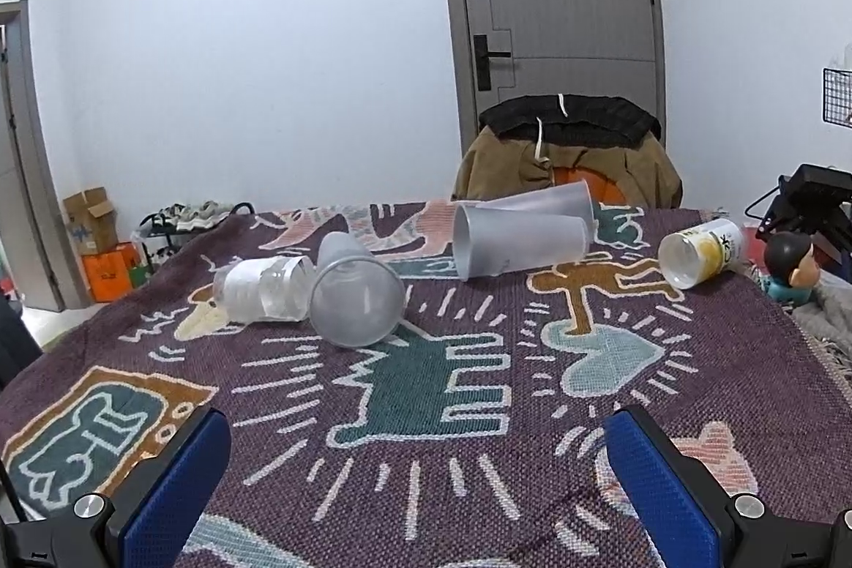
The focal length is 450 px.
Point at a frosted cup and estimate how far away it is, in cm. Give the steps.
Pixel: (359, 296)
Endpoints: (349, 347), (366, 250)
Span in pixels = √((366 − 349)² + (347 − 250)²) = 98 px
Actual span ≈ 8.9 cm
Depth = focal length × actual span / span in pixels = 450 × 8.9 / 98 = 40.9 cm
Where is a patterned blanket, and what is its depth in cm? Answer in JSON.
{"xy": [419, 495], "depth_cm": 25.1}
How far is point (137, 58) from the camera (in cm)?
181.2
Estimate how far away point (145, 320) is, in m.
0.478
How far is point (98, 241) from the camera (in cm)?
218.6
